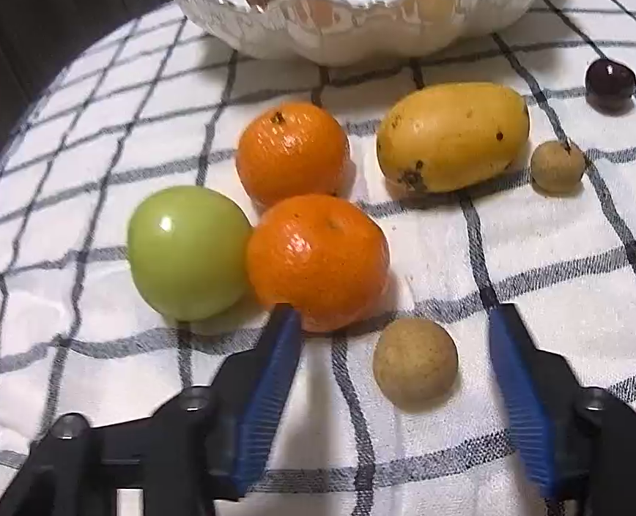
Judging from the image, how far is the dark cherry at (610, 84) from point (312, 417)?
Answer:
206 millimeters
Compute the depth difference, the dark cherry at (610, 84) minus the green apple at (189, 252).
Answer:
40 millimeters
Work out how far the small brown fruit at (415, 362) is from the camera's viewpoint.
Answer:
122 millimeters
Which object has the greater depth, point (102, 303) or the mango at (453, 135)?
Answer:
Point (102, 303)
